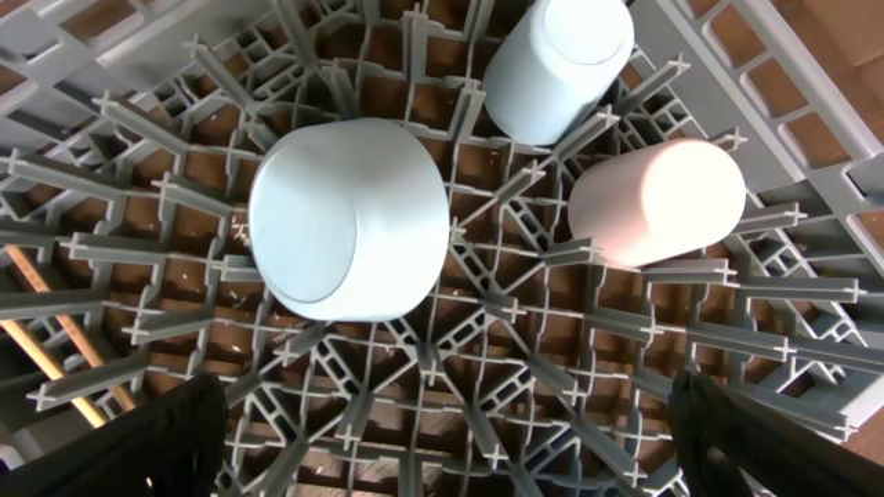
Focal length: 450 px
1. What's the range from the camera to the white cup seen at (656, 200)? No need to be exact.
Its depth is about 222 mm.
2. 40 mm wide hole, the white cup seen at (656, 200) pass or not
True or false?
False.
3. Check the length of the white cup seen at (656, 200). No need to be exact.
102 mm end to end.
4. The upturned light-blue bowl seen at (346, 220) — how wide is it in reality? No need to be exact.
110 mm, roughly.
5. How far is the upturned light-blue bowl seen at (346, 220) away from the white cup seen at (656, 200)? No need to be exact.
My estimate is 152 mm.
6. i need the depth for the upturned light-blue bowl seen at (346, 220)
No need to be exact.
I'd say 208 mm.
